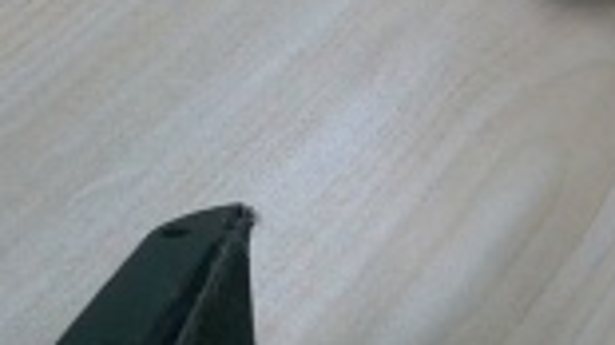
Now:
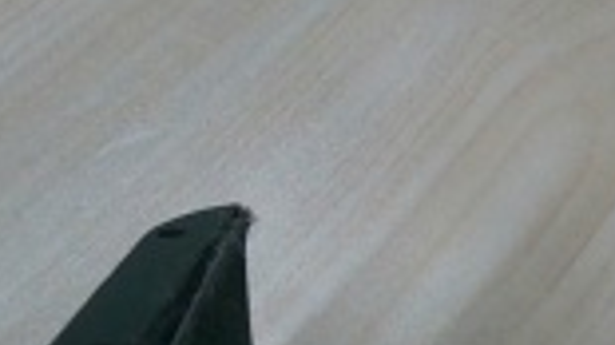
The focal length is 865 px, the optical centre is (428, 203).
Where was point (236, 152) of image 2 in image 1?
[215, 189]
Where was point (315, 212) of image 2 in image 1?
[291, 246]
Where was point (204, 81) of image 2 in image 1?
[184, 120]
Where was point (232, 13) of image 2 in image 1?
[212, 53]
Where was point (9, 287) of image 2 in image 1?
out of view
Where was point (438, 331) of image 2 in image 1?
out of view
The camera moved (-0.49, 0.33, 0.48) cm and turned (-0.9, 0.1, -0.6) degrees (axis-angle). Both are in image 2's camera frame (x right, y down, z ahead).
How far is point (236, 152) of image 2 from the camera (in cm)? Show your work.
In image 1: (215, 189)
Lens distortion: small
With the camera's turn undone = (215, 189) rotated by (0.9, -0.1, 0.6) degrees = (214, 173)
Parallax in x = 214 − 236 = -22 px
Pixels from centre = 214 − 428 = -214 px
Depth = (focal length × move right − pixels from centre × move ahead) ÷ parallax = (865 × (-0.49) − (-214) × 0.48) ÷ (-22) = (-423.85 − (-102.72)) ÷ (-22) = -321.13 ÷ (-22) = 14.6 cm
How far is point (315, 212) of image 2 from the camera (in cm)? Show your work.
In image 1: (291, 246)
Lens distortion: small
With the camera's turn undone = (291, 246) rotated by (0.9, -0.1, 0.6) degrees = (289, 231)
Parallax in x = 289 − 315 = -26 px
Pixels from centre = 289 − 428 = -139 px
Depth = (focal length × move right − pixels from centre × move ahead) ÷ parallax = (865 × (-0.49) − (-139) × 0.48) ÷ (-26) = (-423.85 − (-66.72)) ÷ (-26) = -357.13 ÷ (-26) = 13.7 cm
